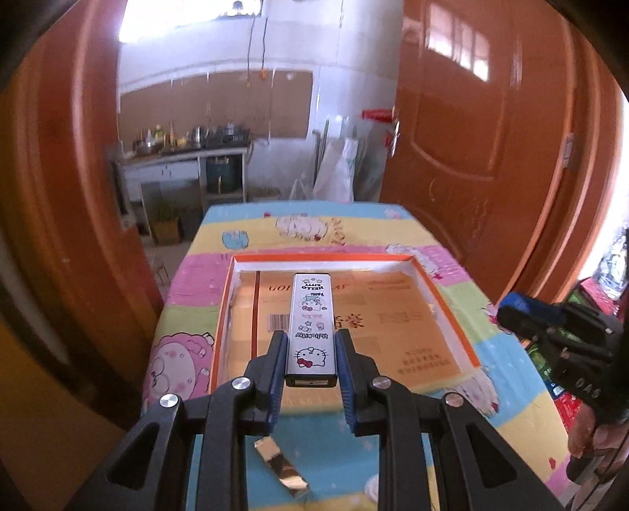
**Question:** I need to know whether the slim white Hello Kitty case at (311, 326) is too wide for fingers that open to 1 centimeter. Is it? Return a boolean.
**Answer:** True

**Question:** Image question: is the orange-rimmed tray at (419, 328) up or down from the shiny metallic bar?
**Answer:** Up.

**Question:** Taking the orange-rimmed tray at (419, 328) as the reference point, is the slim white Hello Kitty case at (311, 326) to the right or to the left in the picture?
**Answer:** Left.

**Question:** Seen from the camera, does the slim white Hello Kitty case at (311, 326) have to move closer or farther to get over to the orange-rimmed tray at (419, 328)?
**Answer:** Farther.

**Question:** Someone wants to drag the orange-rimmed tray at (419, 328) to the shiny metallic bar. Do they drag it right or left in the picture?
**Answer:** Left.

**Question:** So to get the orange-rimmed tray at (419, 328) to the shiny metallic bar, are we moving it closer to the camera or farther from the camera?
**Answer:** Closer.

**Question:** If someone slid the shiny metallic bar over to the slim white Hello Kitty case at (311, 326), would it travel up or down in the frame?
**Answer:** Up.

